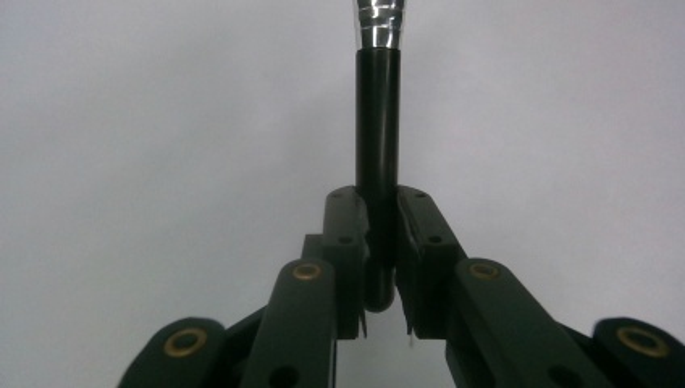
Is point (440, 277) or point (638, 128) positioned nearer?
point (440, 277)

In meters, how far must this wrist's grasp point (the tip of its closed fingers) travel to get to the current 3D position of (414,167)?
0.056

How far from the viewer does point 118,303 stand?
0.125 metres

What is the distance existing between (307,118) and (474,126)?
0.082 metres

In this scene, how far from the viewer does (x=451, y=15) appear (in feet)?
0.634

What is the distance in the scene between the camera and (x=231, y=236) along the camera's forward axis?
138 millimetres

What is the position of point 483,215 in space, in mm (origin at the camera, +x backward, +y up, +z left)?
(-158, -10, -63)

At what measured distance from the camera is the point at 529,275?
0.499 ft

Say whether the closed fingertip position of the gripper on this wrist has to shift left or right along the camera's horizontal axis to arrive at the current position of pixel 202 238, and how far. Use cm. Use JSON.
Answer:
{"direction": "left", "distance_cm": 6.4}

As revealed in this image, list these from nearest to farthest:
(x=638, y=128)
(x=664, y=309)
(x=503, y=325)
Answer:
(x=503, y=325), (x=664, y=309), (x=638, y=128)

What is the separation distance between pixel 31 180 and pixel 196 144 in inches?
2.42

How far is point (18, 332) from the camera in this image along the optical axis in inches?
4.64

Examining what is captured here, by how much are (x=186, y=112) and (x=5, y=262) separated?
84 mm

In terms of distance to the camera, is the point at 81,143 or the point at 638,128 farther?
the point at 638,128

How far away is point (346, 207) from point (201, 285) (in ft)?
0.257

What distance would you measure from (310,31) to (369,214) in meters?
0.127

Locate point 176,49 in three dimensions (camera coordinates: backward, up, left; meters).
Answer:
(-0.161, 0.067, 0.077)

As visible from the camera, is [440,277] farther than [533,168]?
No

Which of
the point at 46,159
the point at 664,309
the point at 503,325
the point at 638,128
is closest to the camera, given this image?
the point at 503,325

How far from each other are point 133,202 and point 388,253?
0.348ft

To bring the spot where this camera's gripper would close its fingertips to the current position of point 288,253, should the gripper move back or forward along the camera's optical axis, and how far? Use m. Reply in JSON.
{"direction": "forward", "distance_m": 0.026}

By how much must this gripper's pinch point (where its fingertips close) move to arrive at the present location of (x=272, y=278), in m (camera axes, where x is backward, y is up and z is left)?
(-0.022, -0.025, 0.037)

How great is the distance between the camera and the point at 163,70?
156 mm

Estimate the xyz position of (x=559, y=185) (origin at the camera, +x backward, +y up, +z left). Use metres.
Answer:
(-0.169, 0.005, -0.105)

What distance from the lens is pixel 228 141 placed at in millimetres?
151

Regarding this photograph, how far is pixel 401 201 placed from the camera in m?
0.088

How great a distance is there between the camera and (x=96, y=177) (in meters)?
0.138
